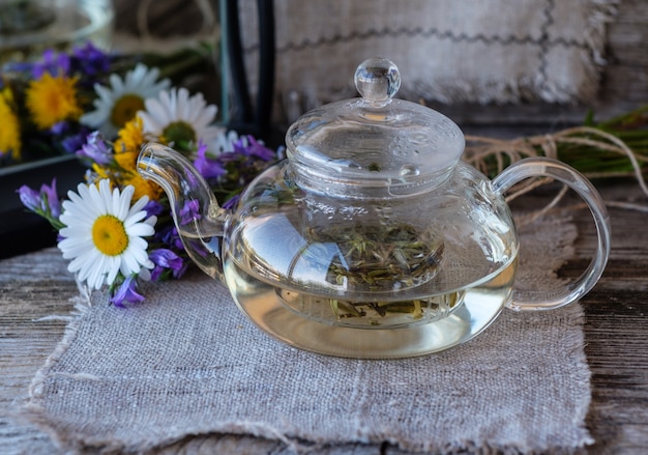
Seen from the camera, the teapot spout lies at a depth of 22.6 inches.
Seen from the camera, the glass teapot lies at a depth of 21.2 inches.
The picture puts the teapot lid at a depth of 21.3 inches.
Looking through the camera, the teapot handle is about 21.5 inches away.
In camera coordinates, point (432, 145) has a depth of 21.3 inches.
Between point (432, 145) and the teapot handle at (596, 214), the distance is 3.1 inches.
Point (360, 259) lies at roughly 21.0 inches from the camera.
